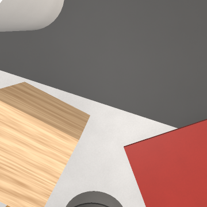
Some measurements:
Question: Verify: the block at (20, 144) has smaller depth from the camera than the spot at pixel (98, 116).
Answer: yes

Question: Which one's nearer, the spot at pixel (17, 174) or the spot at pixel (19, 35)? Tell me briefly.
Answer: It looks like the spot at pixel (17, 174) is nearer.

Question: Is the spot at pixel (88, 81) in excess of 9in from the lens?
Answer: no

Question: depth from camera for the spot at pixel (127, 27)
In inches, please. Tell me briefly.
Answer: 6.4in.

